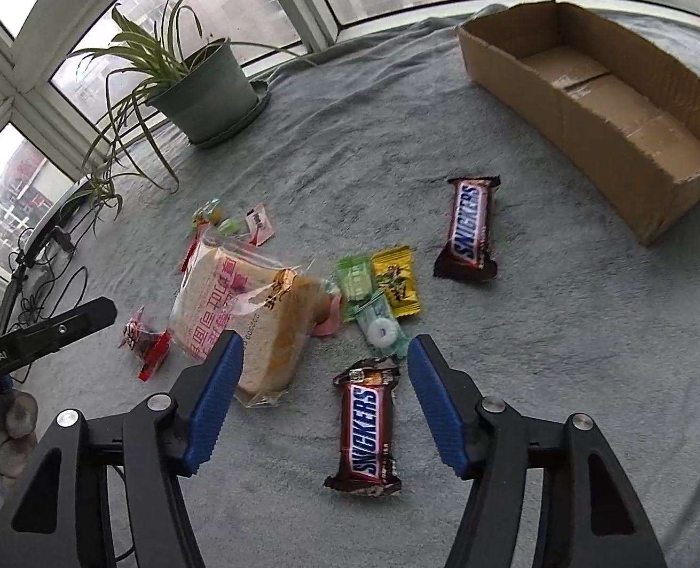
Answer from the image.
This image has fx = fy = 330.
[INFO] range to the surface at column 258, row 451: 19.1 centimetres
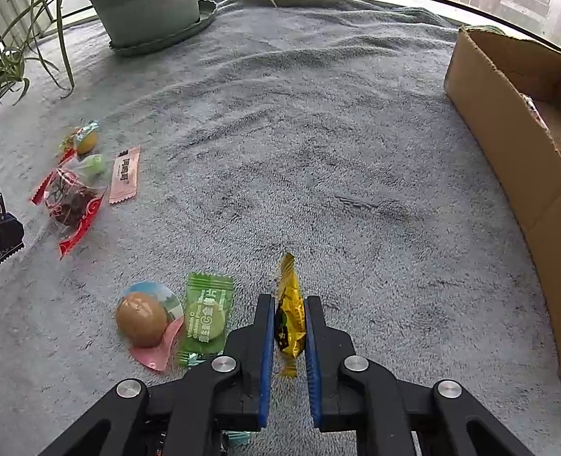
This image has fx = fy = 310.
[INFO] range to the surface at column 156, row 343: 13.4 centimetres
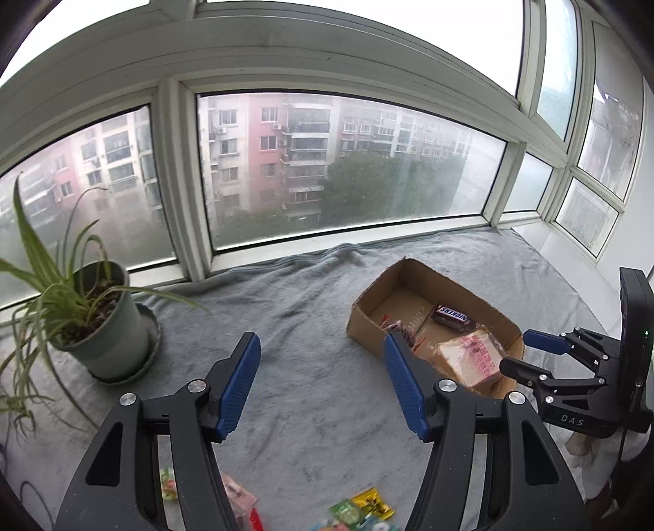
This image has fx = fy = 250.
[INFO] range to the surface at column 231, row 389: 7.5 centimetres
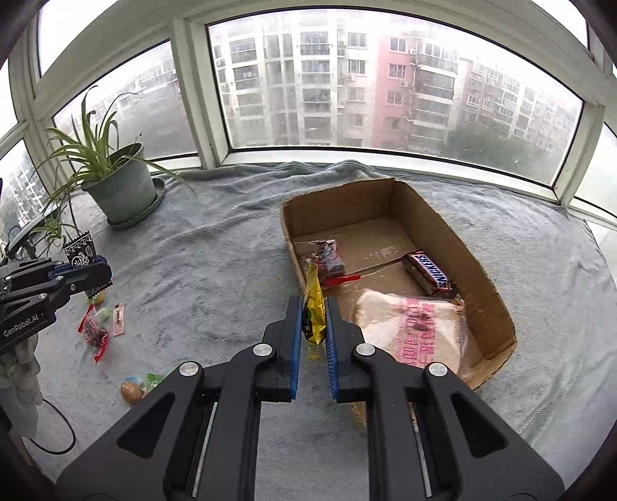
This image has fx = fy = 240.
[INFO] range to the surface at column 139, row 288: 26.6 centimetres
